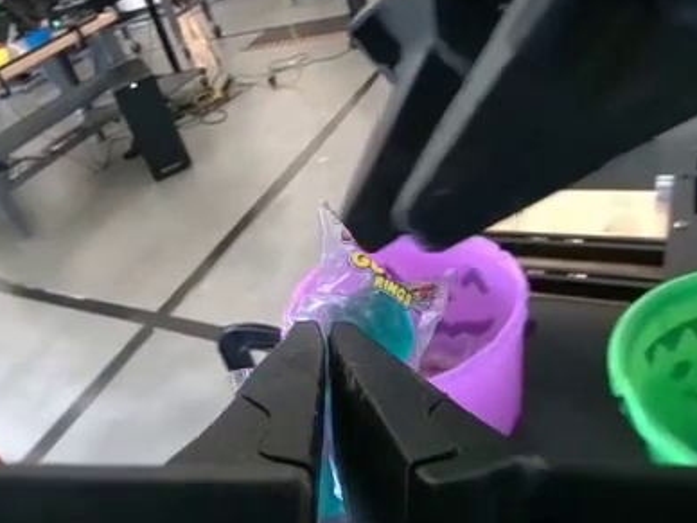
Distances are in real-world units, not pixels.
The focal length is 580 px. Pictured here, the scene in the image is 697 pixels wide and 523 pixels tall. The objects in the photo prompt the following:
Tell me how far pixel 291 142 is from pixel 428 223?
3.217m

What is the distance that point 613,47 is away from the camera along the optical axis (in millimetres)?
111

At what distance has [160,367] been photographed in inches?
77.88

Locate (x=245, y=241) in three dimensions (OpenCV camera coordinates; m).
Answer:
(-0.459, -0.087, 2.524)

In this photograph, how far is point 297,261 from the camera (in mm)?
2297

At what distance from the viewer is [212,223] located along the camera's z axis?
2.720m

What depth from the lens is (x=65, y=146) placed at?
11.029 ft

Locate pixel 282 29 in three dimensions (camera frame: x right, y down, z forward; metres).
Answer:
(-0.591, -2.060, 5.089)

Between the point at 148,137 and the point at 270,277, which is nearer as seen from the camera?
the point at 270,277

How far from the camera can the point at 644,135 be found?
4.43 inches

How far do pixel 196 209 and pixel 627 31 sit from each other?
9.532ft

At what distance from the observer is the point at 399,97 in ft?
0.469

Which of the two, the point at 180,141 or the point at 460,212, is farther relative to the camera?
the point at 180,141

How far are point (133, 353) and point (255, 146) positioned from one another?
162.2 cm

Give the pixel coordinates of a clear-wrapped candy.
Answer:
(376, 290)

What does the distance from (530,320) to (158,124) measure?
3000mm

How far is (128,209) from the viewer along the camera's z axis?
310.3 cm

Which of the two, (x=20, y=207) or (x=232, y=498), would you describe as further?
(x=20, y=207)
